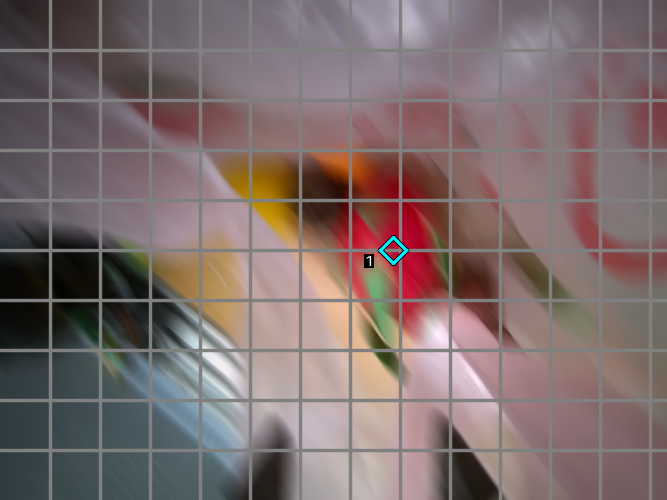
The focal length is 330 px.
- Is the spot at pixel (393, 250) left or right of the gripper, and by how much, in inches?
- right 1 inch
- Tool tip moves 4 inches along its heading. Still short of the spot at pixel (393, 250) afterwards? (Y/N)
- Y
